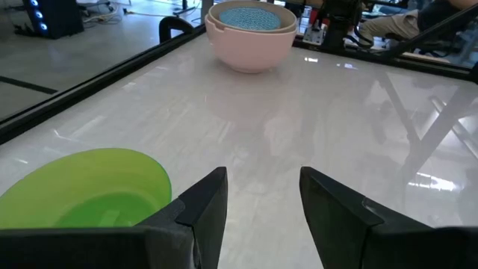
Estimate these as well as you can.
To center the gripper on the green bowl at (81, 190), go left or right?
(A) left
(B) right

A

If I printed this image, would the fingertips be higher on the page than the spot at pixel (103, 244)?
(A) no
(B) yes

B

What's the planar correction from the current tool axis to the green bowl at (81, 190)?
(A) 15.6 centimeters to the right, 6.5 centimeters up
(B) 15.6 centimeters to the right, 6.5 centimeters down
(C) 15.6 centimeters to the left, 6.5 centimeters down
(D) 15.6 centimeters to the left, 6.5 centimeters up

C

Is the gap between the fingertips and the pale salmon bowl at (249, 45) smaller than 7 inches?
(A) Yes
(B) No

B

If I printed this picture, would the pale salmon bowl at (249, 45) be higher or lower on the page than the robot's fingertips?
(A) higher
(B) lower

A

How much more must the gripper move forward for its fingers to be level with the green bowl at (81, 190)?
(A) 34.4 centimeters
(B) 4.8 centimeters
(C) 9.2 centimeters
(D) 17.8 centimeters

C

